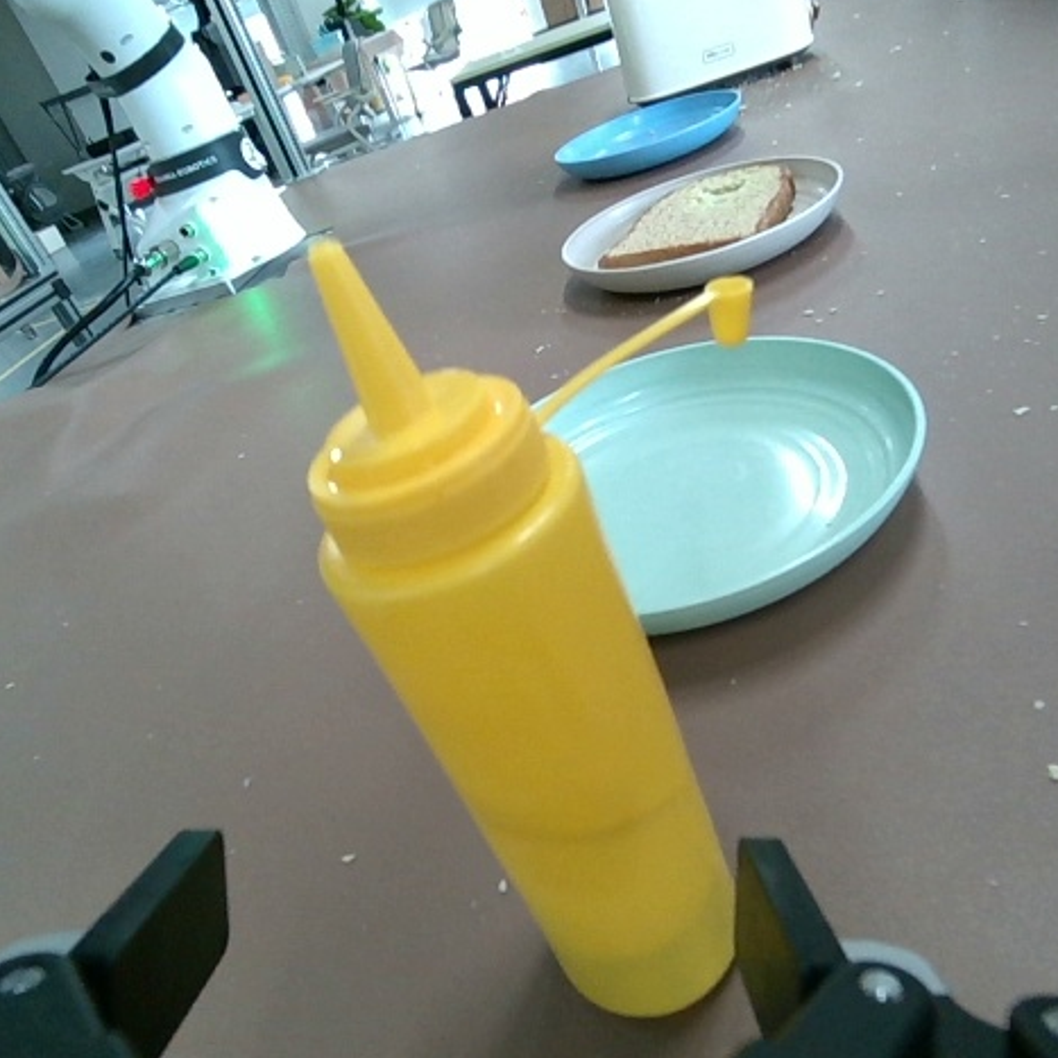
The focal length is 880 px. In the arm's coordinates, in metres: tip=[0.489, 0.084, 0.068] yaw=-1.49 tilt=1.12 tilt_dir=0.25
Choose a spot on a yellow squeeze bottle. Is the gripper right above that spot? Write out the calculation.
Yellow squeeze bottle: pixel (467, 567)
Where the gripper would land: (605, 1041)
Offset right in the image ≈ 0.019 m (measured parallel to the ground, though from here the point appears left of the landing spot)
Offset up in the image ≈ 0.002 m
Image right, in the arm's axes = (cos(yaw), sin(yaw)) = (cos(-1.49), sin(-1.49)) = (0.081, -0.997)
Image up, in the arm's axes = (-sin(yaw), cos(yaw)) = (0.997, 0.081)
Move = offset right * image right + offset up * image up = 0.019 * (0.081, -0.997) + 0.002 * (0.997, 0.081) = (0.004, -0.019) m
Target = tip + move = (0.489, 0.084) + (0.004, -0.019) = (0.493, 0.065) m
Distance to move = sqrt(0.004^2 + (-0.019)^2) = 0.019 m
Lined up (within 0.02 m)? 0.019 < 0.02, so yes
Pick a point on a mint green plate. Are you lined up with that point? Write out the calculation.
Mint green plate: pixel (746, 465)
Where the gripper would land: (605, 1041)
Offset right in the image ≈ 0.078 m
Offset up in the image ≈ 0.221 m
Image right, in the arm's axes = (cos(yaw), sin(yaw)) = (cos(-1.49), sin(-1.49)) = (0.081, -0.997)
Image up, in the arm's axes = (-sin(yaw), cos(yaw)) = (0.997, 0.081)
Move = offset right * image right + offset up * image up = 0.078 * (0.081, -0.997) + 0.221 * (0.997, 0.081) = (0.227, -0.060) m
Target = tip + move = (0.489, 0.084) + (0.227, -0.060) = (0.716, 0.024) m
Distance to move = sqrt(0.227^2 + (-0.060)^2) = 0.235 m
Lined up (within 0.02 m)? 0.235 >= 0.02, so no
